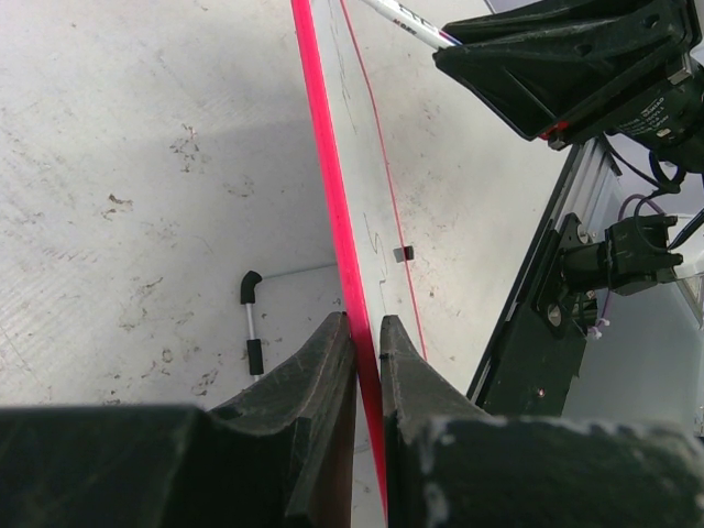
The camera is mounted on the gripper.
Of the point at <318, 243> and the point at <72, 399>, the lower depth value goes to the point at <72, 399>.
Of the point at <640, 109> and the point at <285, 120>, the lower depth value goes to the point at <640, 109>.
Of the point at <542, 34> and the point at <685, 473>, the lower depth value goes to the point at <685, 473>.
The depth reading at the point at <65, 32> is 331 millimeters.
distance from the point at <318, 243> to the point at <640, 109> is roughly 258 millimeters
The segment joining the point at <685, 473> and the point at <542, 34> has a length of 281 millimeters.
